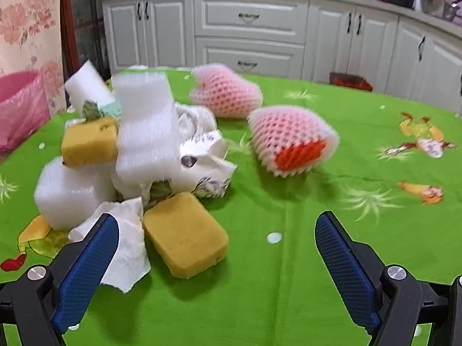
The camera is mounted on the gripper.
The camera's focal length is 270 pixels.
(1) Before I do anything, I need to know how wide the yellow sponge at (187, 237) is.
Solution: Roughly 51 mm.
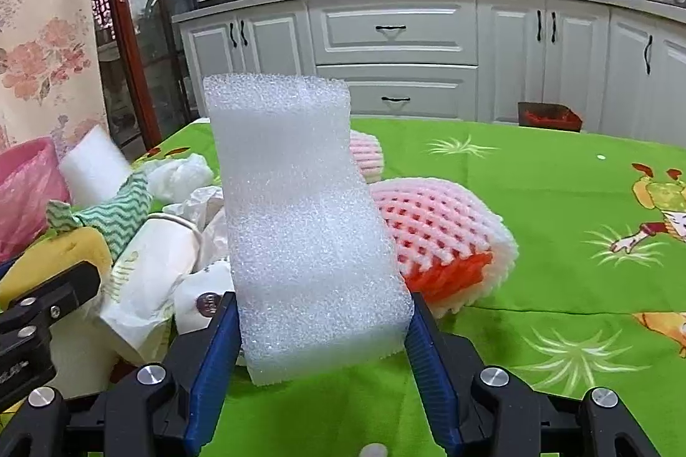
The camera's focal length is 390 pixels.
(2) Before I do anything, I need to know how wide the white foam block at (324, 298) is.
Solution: Roughly 49 mm.
